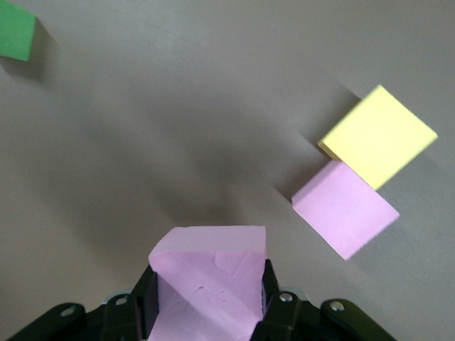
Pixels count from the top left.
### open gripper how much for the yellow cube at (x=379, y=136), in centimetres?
My estimate is 6.3 centimetres.

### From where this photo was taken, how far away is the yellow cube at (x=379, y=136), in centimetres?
22.4 centimetres, roughly.

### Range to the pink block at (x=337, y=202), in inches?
Close to 9.2 inches.

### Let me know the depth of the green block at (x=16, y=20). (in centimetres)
33.7 centimetres, roughly.

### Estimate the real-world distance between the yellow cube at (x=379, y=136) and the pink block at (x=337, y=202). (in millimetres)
I get 64 millimetres.

